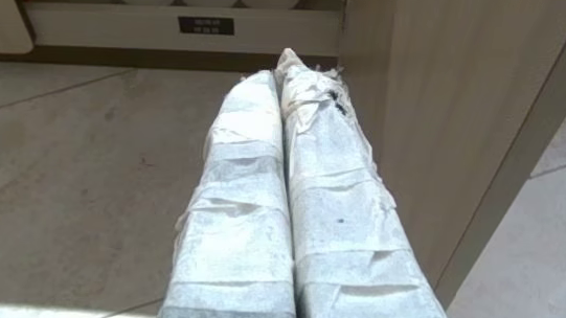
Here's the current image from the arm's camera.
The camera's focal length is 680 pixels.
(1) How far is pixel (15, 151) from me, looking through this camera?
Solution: 86.6 cm
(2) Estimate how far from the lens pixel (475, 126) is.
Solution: 34.7 cm
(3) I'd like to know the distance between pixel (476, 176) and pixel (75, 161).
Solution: 62.7 cm
